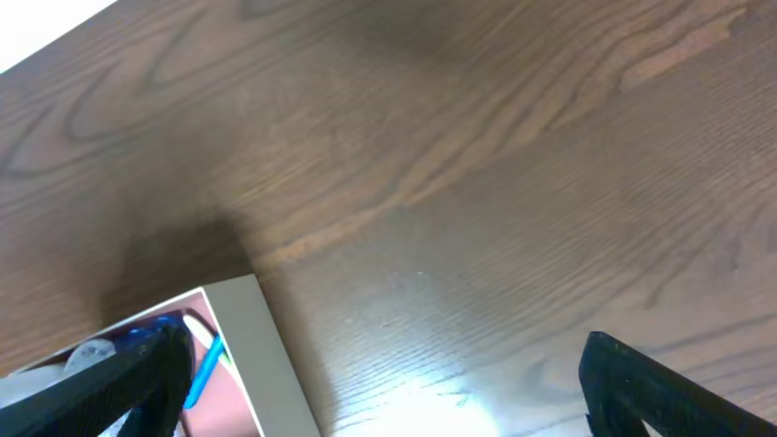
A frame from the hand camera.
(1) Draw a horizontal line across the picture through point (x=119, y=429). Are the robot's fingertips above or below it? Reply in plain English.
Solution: In the picture, the robot's fingertips are above point (x=119, y=429).
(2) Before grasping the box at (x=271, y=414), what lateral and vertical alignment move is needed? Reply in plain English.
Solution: In its own frame, the gripper should go toward the box by 0.095 m left and 0.211 m down.
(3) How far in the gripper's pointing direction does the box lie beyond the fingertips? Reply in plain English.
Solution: Ignoring sideways offset, the box is ahead of the fingertips along the approach axis by 0.154 m.
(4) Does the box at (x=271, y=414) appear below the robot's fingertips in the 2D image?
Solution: Yes.
